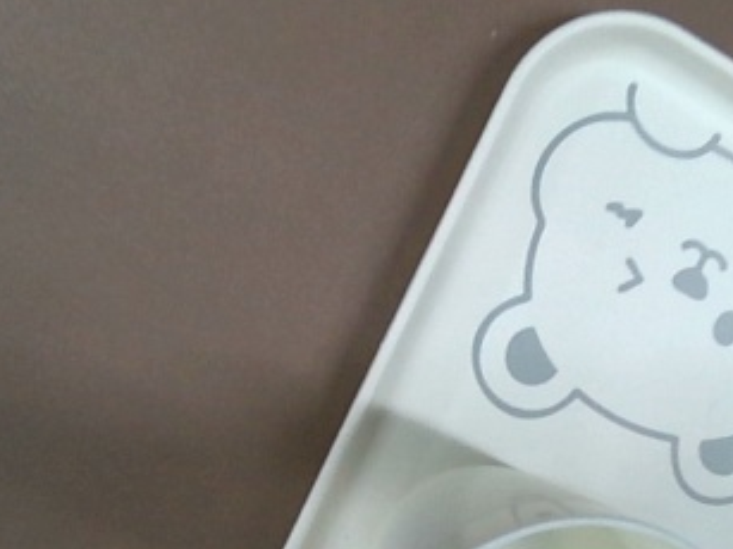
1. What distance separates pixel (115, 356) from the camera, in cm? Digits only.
22.9
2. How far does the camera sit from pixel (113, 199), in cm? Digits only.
22.9
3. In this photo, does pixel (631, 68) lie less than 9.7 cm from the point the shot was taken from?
No.
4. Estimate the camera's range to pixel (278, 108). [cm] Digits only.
23.2
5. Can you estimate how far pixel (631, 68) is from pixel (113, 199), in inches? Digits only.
5.2
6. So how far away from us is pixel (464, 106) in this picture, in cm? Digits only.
23.6
